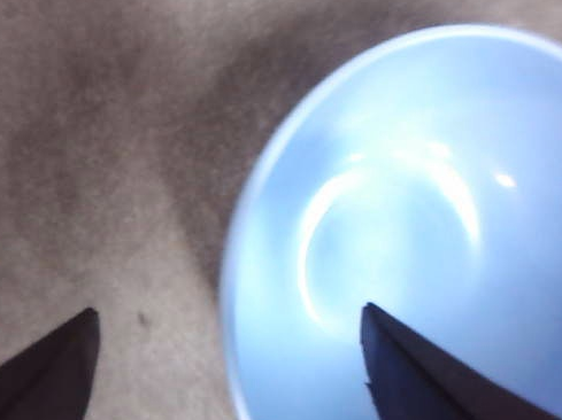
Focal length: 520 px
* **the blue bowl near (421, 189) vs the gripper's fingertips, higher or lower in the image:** Higher.
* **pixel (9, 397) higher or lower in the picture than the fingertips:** Lower.
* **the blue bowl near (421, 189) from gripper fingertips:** 8.8 centimetres.
